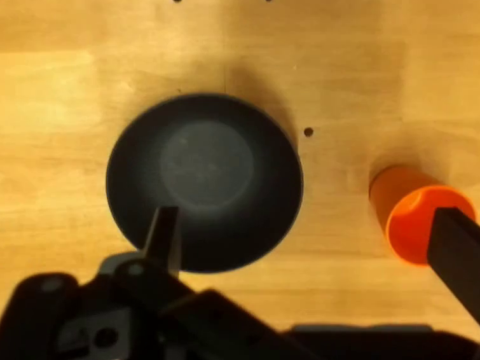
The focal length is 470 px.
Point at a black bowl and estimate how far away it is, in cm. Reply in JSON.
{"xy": [204, 166], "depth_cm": 46.7}
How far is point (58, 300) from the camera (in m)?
0.10
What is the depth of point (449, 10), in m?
0.41
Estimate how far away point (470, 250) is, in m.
0.14
